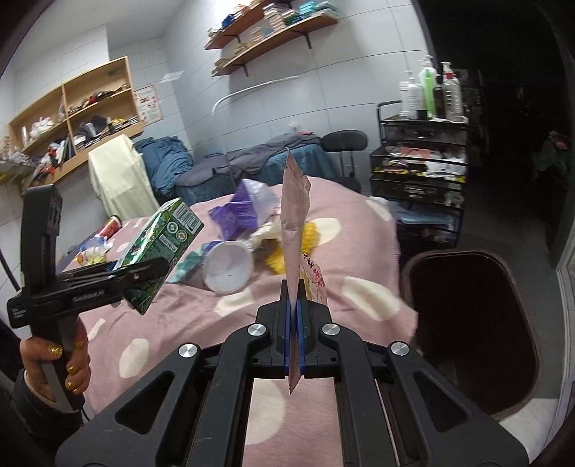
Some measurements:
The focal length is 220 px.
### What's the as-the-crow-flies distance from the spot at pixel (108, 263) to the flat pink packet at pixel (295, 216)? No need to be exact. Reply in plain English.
22 cm

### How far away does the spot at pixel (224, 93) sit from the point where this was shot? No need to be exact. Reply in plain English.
Close to 183 cm.

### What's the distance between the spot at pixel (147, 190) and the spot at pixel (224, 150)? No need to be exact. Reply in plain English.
It comes to 102 cm.

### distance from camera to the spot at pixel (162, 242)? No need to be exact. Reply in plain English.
I'd say 19 cm.

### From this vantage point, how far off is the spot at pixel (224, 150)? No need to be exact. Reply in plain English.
I'd estimate 224 cm.

